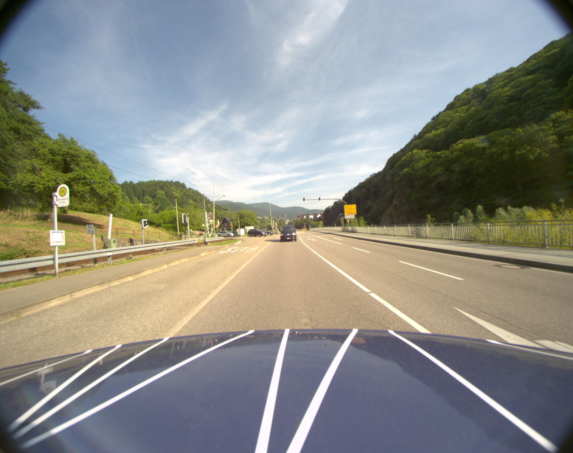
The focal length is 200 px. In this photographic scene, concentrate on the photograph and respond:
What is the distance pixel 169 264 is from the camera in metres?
9.28

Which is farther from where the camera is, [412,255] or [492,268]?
[412,255]

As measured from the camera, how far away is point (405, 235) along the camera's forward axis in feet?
62.7

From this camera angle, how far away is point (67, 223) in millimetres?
22812

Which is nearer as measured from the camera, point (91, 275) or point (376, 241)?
point (91, 275)

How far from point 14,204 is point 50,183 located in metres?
13.4

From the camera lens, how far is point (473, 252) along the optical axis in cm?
985

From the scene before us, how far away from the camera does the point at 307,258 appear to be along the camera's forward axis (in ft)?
35.8

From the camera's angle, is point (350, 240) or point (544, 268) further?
point (350, 240)

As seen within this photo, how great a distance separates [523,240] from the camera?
9.63m

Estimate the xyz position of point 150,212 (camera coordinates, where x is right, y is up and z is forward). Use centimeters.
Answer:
(-5409, 646, 7913)

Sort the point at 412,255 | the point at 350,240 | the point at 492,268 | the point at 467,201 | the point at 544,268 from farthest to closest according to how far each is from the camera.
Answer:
the point at 467,201
the point at 350,240
the point at 412,255
the point at 492,268
the point at 544,268

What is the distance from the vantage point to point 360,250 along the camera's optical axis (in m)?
14.0

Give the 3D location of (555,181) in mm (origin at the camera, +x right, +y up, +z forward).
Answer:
(75093, 13326, 56325)

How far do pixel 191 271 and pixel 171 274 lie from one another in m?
0.76

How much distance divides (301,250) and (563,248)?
12509 millimetres

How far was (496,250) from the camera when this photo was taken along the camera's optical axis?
32.5 feet

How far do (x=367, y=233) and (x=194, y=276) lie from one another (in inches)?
1018

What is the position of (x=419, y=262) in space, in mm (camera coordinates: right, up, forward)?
(5804, -1490, 8833)

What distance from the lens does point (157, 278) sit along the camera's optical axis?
7339 mm

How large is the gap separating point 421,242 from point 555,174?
255ft

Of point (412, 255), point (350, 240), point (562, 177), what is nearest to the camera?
point (412, 255)

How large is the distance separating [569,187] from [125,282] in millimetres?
96997
